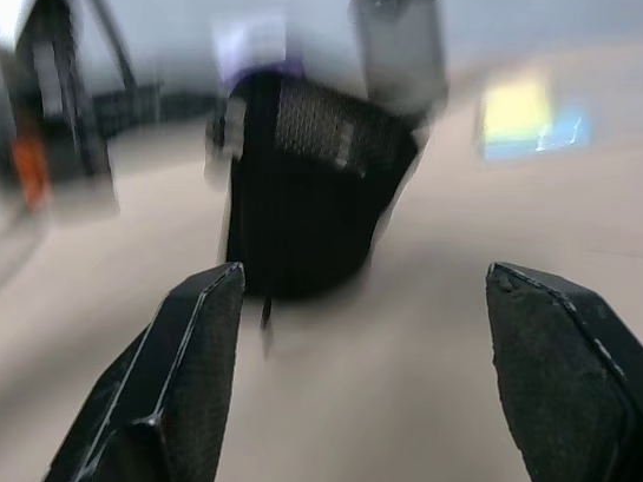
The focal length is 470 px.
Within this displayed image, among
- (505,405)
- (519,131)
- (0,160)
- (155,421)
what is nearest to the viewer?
(155,421)

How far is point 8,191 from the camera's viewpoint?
17.1cm

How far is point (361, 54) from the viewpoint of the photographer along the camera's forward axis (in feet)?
1.57

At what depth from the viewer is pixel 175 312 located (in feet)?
0.24

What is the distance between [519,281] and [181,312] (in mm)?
61

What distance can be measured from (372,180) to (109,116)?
112 mm

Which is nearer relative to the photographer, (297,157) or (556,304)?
(556,304)

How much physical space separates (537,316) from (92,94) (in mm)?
178

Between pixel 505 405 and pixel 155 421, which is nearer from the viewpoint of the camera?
pixel 155 421

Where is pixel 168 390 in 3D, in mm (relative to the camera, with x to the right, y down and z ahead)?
(-20, 19, 60)

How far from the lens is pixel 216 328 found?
80 mm

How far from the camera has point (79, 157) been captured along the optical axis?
0.18 metres

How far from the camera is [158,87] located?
7.44 inches

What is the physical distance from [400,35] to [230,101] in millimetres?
304

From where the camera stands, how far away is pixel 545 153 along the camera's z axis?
13.65 inches

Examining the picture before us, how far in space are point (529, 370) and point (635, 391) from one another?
23 mm

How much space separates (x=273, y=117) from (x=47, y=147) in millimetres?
89

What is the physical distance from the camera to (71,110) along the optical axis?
0.18m

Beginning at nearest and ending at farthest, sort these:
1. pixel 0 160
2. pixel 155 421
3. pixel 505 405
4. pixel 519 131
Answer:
1. pixel 155 421
2. pixel 505 405
3. pixel 0 160
4. pixel 519 131

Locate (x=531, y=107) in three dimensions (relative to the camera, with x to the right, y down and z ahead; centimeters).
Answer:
(17.7, -11.2, 39.0)

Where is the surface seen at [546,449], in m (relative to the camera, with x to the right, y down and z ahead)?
(0.036, 0.033, 0.075)

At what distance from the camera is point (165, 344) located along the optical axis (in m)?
0.07
